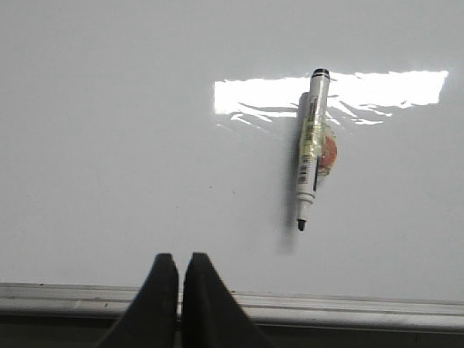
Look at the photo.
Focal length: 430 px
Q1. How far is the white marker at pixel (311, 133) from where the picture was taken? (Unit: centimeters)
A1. about 33.9 cm

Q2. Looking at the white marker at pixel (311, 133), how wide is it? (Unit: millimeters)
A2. about 16 mm

